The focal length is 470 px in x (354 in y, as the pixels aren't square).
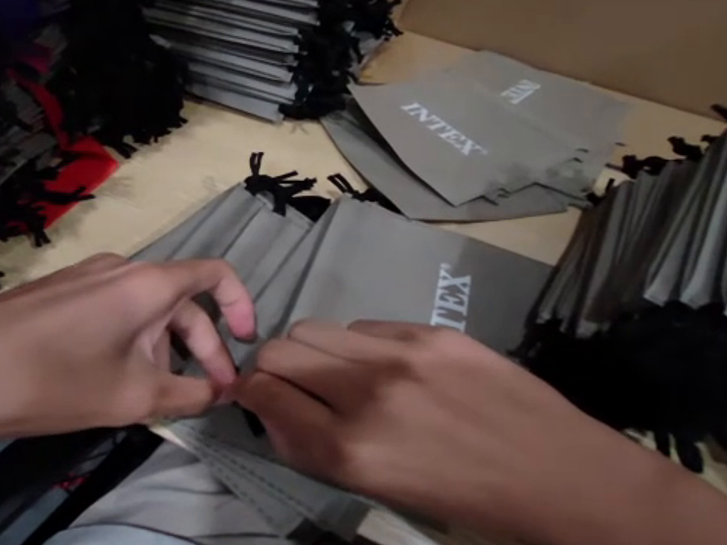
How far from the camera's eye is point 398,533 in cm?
23.0

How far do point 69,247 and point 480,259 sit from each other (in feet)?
0.873

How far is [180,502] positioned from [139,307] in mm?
293

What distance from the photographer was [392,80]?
0.469m

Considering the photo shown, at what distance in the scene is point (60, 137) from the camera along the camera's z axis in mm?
249

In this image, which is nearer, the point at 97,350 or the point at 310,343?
the point at 97,350

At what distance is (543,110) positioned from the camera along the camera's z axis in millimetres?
488

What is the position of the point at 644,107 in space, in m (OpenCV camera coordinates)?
(0.274, -0.225, 0.548)

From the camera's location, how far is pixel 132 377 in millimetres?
158

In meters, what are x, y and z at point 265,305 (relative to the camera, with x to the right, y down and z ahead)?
(-0.055, 0.025, 0.262)

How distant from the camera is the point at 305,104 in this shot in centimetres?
37.1

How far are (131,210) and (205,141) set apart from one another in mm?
109

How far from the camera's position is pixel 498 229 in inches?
14.78

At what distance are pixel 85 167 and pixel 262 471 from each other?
272 millimetres

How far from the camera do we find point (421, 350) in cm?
18.2

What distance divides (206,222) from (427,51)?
412mm

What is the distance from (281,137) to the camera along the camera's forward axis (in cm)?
38.3

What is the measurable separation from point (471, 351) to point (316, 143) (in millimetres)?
280

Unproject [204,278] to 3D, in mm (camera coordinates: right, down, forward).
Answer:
(-65, 4, 187)
